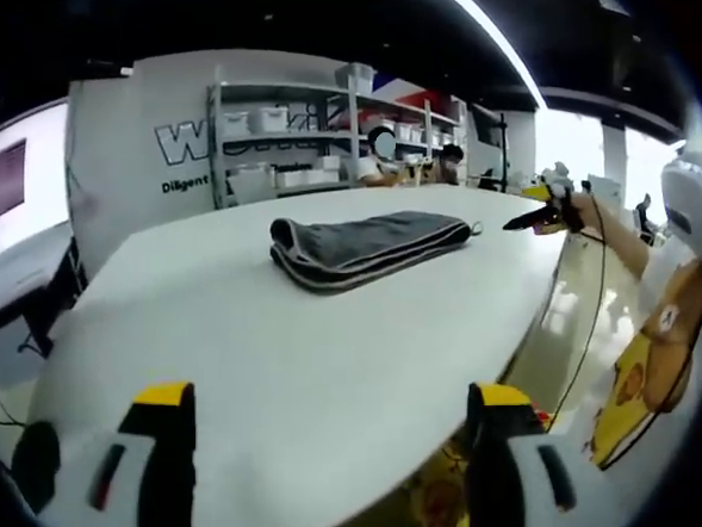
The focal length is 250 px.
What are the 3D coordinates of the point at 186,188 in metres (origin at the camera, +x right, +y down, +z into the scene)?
(-1.715, -0.801, 2.137)

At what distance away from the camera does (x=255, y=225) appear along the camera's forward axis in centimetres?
68.3

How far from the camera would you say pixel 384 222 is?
50.8cm

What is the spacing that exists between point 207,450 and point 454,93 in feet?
20.359

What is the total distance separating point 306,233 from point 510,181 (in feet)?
12.808

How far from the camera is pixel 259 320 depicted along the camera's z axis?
25.7 cm

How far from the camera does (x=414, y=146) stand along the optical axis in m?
3.833

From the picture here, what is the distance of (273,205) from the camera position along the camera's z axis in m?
1.035

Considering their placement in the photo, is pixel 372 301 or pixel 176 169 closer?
pixel 372 301

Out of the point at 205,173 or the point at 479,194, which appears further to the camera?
the point at 205,173

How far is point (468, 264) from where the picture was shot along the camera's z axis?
1.274 ft

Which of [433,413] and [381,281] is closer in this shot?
[433,413]

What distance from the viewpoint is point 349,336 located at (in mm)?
232

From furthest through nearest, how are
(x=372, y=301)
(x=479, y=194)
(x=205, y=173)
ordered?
(x=205, y=173), (x=479, y=194), (x=372, y=301)

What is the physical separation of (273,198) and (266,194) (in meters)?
0.084

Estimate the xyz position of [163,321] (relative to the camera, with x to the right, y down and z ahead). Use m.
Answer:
(-0.236, 0.071, 0.245)

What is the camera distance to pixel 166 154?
1858 millimetres

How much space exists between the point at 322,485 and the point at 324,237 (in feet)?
1.133

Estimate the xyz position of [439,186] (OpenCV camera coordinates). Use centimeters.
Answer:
(69.4, -60.8, 182.8)

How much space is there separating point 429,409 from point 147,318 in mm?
343

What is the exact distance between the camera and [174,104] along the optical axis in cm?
171.4

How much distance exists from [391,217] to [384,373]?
0.406 m

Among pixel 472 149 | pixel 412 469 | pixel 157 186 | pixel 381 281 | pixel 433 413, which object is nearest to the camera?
pixel 412 469
